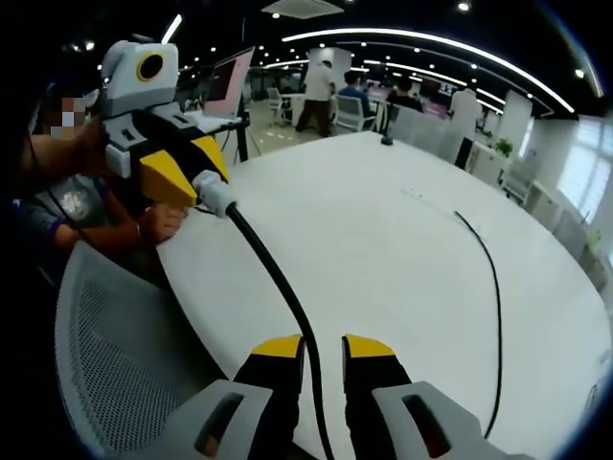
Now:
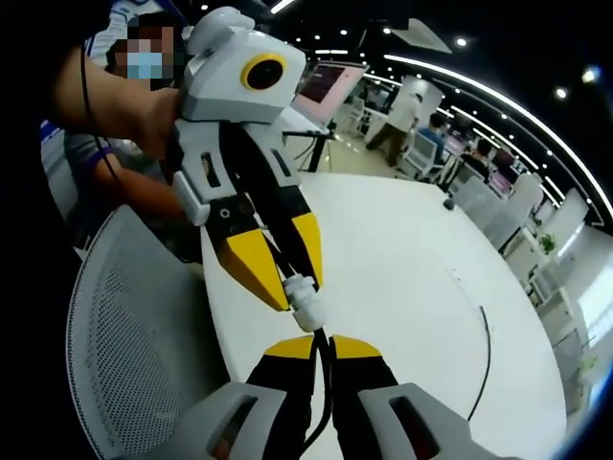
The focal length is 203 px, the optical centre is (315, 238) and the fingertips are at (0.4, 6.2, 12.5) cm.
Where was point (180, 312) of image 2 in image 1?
[157, 324]
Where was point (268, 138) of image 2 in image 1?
[168, 110]
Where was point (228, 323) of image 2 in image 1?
[203, 306]
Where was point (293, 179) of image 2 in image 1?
[191, 123]
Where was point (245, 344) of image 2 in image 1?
[228, 324]
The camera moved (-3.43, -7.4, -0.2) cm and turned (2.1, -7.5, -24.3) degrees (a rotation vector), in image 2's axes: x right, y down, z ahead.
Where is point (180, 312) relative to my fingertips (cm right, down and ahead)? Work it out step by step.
Match in image 1: (157, 324)
Lens distortion: too large to triangulate
Estimated depth ≈ 23.2 cm
Right of the camera ≈ -19.6 cm
Down from the camera ≈ 10.8 cm
From the fingertips = (right, down, depth) - fingertips = (-19.6, 10.8, 23.2) - (0.4, 6.2, 12.5) = (-20.0, 4.6, 10.7) cm
Between the fingers? no
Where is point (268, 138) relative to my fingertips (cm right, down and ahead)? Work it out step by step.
Match in image 1: (168, 110)
Lens distortion: too large to triangulate
Estimated depth ≈ 13.4 cm
Right of the camera ≈ -3.5 cm
Down from the camera ≈ -7.4 cm
From the fingertips = (right, down, depth) - fingertips = (-3.5, -7.4, 13.4) - (0.4, 6.2, 12.5) = (-3.9, -13.6, 0.9) cm
Between the fingers? no
